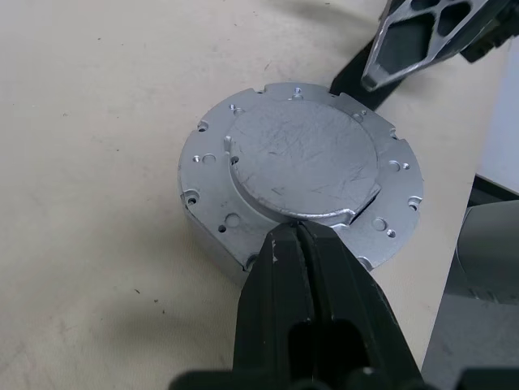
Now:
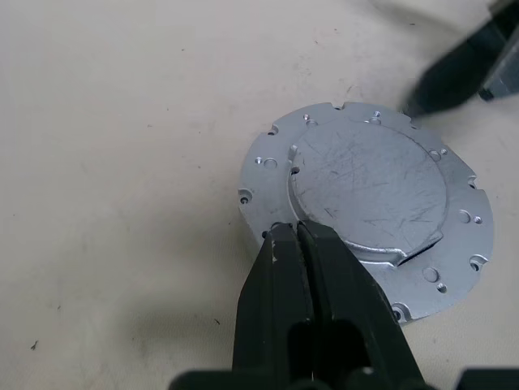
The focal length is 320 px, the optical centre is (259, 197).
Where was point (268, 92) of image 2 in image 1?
[187, 75]
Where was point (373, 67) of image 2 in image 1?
[290, 45]
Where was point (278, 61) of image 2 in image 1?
[197, 45]
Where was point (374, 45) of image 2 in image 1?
[291, 24]
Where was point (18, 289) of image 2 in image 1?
out of view
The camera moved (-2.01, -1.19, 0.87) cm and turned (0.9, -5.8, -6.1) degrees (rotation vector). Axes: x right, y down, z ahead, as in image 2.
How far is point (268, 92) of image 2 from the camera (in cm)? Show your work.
Same point in image 1: (187, 75)
Lens distortion: small
Without the rotation = (187, 75) rotated by (-0.9, 5.8, 6.1) degrees = (233, 77)
Parallax in x = 233 - 268 = -35 px
Pixels from centre = 233 - 259 = -26 px
Depth = (focal length · move right - pixels from centre · move ahead) / parallax = (320 · (-2.01) - (-26) · 0.87) / (-35) = (-643.2 - (-22.62)) / (-35) = -620.58 / (-35) = 17.7 cm
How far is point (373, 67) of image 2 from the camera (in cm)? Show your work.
Same point in image 1: (290, 45)
Lens distortion: small
Without the rotation = (290, 45) rotated by (-0.9, 5.8, 6.1) degrees = (339, 54)
Parallax in x = 339 - 373 = -34 px
Pixels from centre = 339 - 259 = 80 px
Depth = (focal length · move right - pixels from centre · move ahead) / parallax = (320 · (-2.01) - 80 · 0.87) / (-34) = (-643.2 - 69.6) / (-34) = -712.8 / (-34) = 21.0 cm
